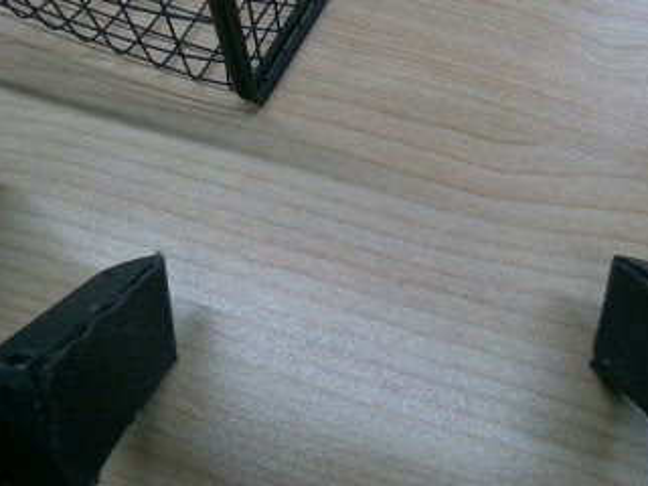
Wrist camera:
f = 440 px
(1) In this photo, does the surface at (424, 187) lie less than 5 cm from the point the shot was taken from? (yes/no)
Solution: no
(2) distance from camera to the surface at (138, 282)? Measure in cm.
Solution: 7.4 cm
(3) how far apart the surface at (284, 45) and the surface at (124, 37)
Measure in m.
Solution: 0.054 m
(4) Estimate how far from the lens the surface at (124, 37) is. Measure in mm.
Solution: 147 mm
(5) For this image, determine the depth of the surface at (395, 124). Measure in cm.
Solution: 12.5 cm
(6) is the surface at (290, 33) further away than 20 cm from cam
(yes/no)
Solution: no
